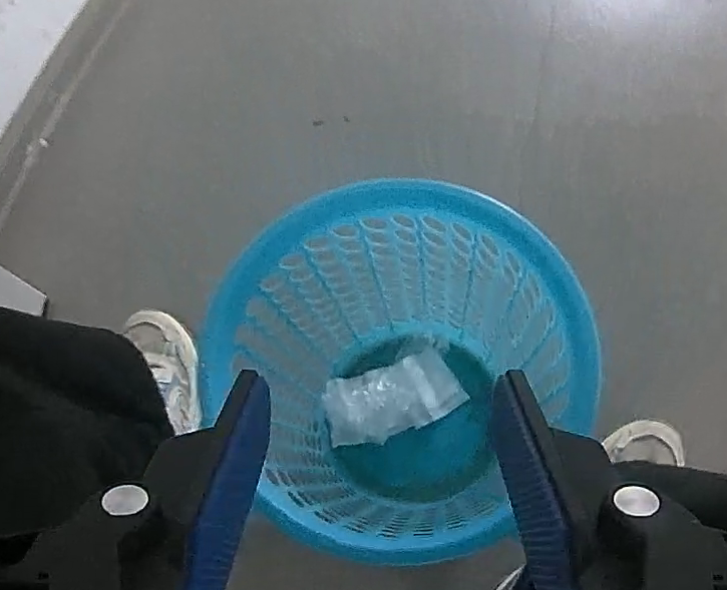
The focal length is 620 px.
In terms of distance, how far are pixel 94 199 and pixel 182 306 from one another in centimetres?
22.2

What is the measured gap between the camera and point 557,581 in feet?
0.248

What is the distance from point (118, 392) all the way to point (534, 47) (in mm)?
672

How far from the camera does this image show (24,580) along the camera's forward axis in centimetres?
6.6

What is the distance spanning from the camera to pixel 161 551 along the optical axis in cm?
7.6

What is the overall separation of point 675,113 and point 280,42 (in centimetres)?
56.2

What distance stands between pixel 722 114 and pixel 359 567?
0.709 metres

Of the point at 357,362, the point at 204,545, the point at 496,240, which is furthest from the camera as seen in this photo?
the point at 357,362

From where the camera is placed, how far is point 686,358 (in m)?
0.598

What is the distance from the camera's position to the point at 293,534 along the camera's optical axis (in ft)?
1.189

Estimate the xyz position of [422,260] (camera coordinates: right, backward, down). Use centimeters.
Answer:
(5.0, -51.7, -2.9)

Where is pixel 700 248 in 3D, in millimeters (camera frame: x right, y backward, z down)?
(390, -638, -47)

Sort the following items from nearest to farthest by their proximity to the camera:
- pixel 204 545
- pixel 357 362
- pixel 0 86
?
pixel 204 545
pixel 357 362
pixel 0 86

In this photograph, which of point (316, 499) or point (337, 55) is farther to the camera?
point (337, 55)

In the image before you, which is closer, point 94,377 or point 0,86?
point 94,377

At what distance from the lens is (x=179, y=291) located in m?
0.713

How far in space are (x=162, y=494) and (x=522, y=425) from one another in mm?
61

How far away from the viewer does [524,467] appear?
0.323 ft

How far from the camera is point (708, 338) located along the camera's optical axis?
1.971ft

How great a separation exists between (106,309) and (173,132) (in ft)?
0.858

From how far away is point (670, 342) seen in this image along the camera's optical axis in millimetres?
608

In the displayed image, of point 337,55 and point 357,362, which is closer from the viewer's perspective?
point 357,362

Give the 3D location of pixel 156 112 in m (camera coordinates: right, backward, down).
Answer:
(-0.298, -0.821, -0.256)
